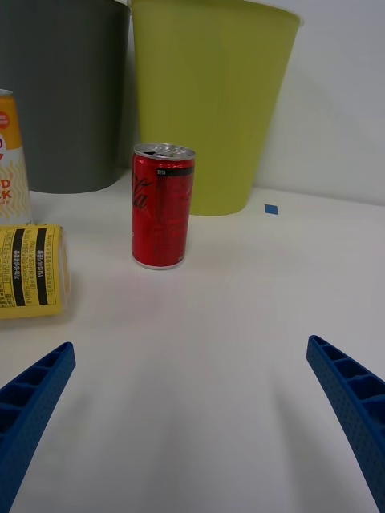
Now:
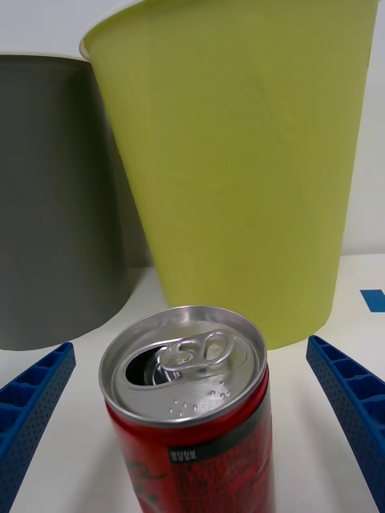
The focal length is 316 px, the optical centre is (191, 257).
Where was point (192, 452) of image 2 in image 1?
[164, 171]
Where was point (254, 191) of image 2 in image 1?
[210, 113]
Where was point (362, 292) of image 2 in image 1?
[265, 205]
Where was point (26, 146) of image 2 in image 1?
[82, 52]
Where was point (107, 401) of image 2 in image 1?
[138, 154]
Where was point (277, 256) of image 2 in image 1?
[215, 156]
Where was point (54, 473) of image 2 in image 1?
[76, 235]
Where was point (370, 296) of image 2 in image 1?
[269, 207]
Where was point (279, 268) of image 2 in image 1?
[215, 164]
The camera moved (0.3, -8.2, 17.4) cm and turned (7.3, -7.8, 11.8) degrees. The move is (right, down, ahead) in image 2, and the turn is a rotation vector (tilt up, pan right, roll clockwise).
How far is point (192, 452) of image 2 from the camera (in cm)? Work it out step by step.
In image 1: (164, 171)
Lens distortion: small
Corrected for the turn = (164, 171) rotated by (-7.3, 7.8, -11.8) degrees = (195, 216)
Disparity in y = 216 - 452 = -236 px
Pixels from centre = 216 - 257 = -41 px
Depth = (focal length * move down - pixels from centre * move ahead) / disparity = (316 * (-8.2) - (-41) * 17.4) / (-236) = (-2591.2 - (-713.4)) / (-236) = -1877.8 / (-236) = 8.0 cm
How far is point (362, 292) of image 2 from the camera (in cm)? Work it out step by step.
In image 1: (265, 205)
Lens distortion: small
Corrected for the turn = (265, 205) rotated by (-7.3, 7.8, -11.8) degrees = (302, 225)
Disparity in y = 225 - 292 = -67 px
Pixels from centre = 225 - 257 = -32 px
Depth = (focal length * move down - pixels from centre * move ahead) / disparity = (316 * (-8.2) - (-32) * 17.4) / (-67) = (-2591.2 - (-556.8)) / (-67) = -2034.4 / (-67) = 30.4 cm
